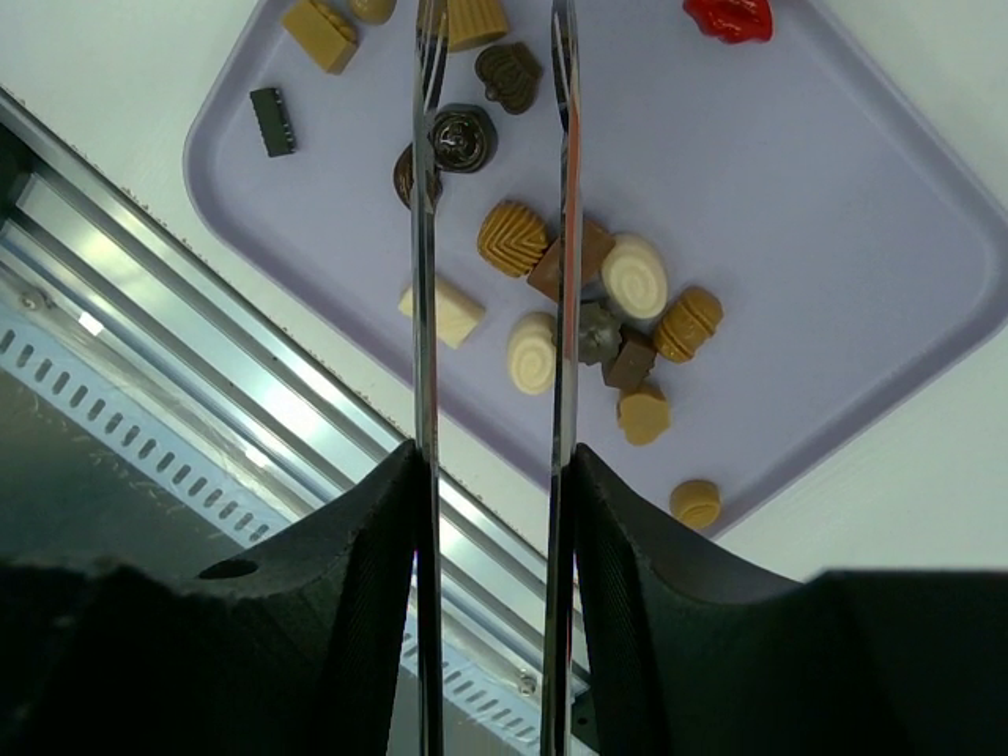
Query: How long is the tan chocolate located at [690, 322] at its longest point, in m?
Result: ~0.033 meters.
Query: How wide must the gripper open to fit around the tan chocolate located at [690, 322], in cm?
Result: ~2.1 centimeters.
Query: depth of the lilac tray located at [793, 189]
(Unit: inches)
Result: ~9.8 inches.
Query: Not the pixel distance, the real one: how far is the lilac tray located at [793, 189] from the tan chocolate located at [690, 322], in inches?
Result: ~2.6 inches.
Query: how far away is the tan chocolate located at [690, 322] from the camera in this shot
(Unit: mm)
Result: ~262 millimeters.
